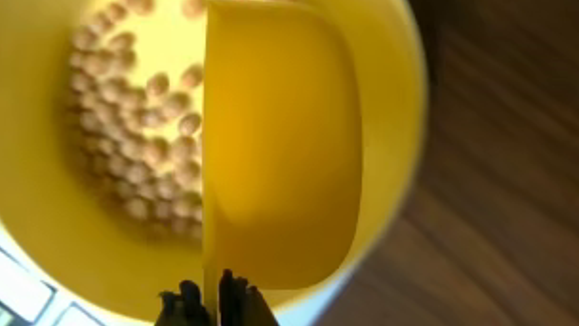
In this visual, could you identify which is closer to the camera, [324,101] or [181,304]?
[181,304]

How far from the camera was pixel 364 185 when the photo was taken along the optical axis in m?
0.164

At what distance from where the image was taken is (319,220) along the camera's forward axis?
0.366 ft

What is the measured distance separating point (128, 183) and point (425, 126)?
117 mm

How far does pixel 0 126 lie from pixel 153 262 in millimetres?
58

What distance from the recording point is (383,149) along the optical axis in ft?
0.530

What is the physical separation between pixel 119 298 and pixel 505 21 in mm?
177

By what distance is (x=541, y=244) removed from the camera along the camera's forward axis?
253mm

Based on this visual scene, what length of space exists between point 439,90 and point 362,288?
0.267 ft

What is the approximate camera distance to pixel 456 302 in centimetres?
25.2

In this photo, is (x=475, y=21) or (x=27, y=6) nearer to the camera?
(x=27, y=6)

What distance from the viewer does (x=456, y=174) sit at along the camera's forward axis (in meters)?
0.248

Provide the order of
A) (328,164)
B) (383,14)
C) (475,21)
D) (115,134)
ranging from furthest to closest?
(475,21), (115,134), (383,14), (328,164)

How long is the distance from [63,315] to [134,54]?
10.0cm

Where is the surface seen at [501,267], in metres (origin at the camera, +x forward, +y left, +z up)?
(0.252, -0.079, -0.039)

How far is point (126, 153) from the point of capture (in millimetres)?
190

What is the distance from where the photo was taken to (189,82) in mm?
190

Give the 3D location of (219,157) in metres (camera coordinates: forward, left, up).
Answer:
(0.105, 0.012, 0.001)

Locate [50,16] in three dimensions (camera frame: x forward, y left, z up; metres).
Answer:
(0.172, 0.070, 0.043)

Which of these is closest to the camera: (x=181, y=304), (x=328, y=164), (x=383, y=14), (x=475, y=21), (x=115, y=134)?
(x=181, y=304)

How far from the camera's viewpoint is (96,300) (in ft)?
0.514

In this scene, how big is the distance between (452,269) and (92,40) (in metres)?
0.159

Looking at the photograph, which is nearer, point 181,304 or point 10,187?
point 181,304
